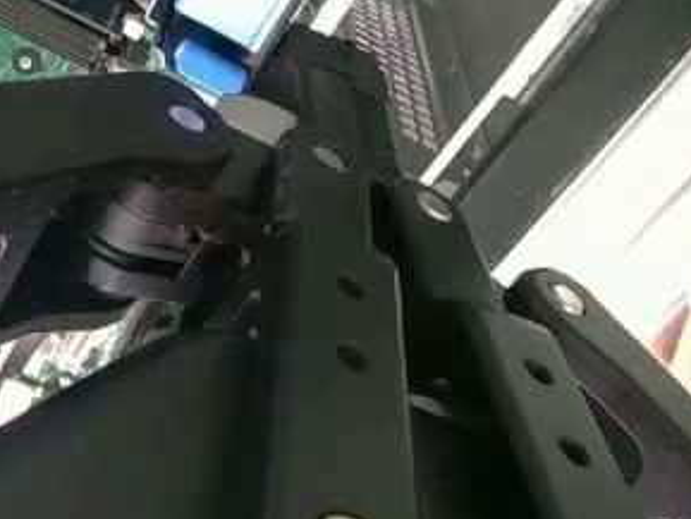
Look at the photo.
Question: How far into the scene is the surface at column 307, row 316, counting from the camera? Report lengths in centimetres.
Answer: Approx. 8.5 centimetres

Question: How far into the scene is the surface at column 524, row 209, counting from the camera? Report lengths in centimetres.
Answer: Approx. 22.2 centimetres

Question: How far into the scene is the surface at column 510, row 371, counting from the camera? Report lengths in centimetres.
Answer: Approx. 9.5 centimetres

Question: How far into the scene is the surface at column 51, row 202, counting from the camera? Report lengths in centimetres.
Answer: Approx. 9.4 centimetres

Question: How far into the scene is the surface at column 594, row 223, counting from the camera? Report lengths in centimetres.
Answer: Approx. 44.5 centimetres

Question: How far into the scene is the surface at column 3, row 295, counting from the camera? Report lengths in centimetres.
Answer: Approx. 9.9 centimetres

